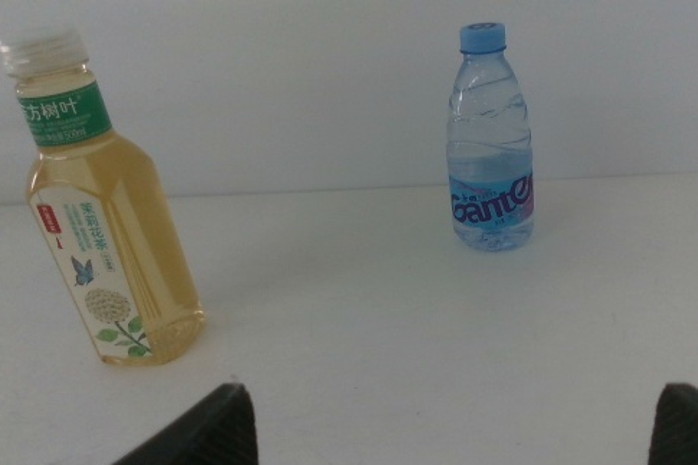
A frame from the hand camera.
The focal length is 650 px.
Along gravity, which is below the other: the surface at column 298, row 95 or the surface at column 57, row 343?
It's the surface at column 57, row 343.
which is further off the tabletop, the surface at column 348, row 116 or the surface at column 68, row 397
It's the surface at column 348, row 116.
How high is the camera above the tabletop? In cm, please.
The camera is at 25 centimetres.
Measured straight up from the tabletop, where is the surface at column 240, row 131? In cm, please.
Its height is 6 centimetres.
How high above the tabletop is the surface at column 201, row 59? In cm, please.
Its height is 13 centimetres.
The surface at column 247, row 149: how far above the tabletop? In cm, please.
It's 4 centimetres up.
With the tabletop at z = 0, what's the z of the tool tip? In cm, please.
I'd estimate 17 centimetres.
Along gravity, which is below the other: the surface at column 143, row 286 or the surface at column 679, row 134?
It's the surface at column 679, row 134.
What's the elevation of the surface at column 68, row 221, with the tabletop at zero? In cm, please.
Its height is 11 centimetres.
